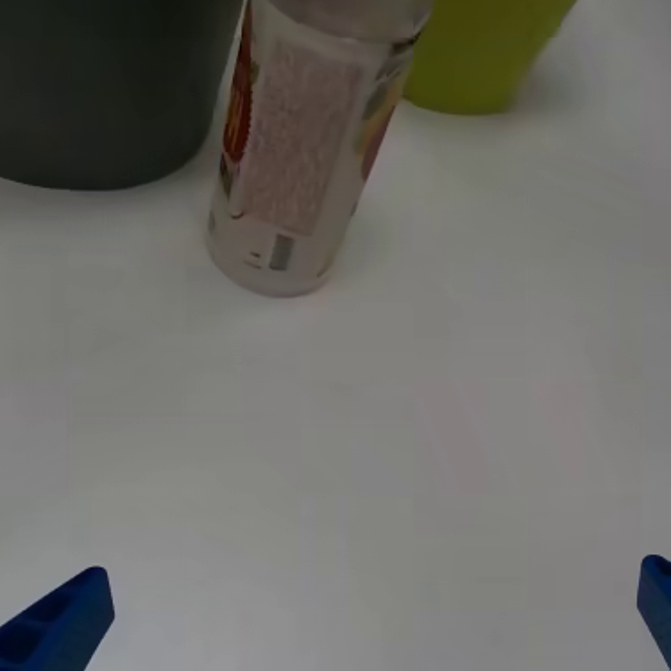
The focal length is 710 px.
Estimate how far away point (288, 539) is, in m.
0.282
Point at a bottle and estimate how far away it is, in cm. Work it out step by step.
Location: (314, 115)
Opposite edges: (242, 33), (410, 62)
Apparent size = √((410 - 242)² + (62 - 33)²) = 170 px
Actual size ≈ 6.4 cm
Distance = focal length × actual size / apparent size = 710 × 6.4 / 170 = 26.7 cm
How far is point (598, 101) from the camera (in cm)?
55.3
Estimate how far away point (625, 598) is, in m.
0.310
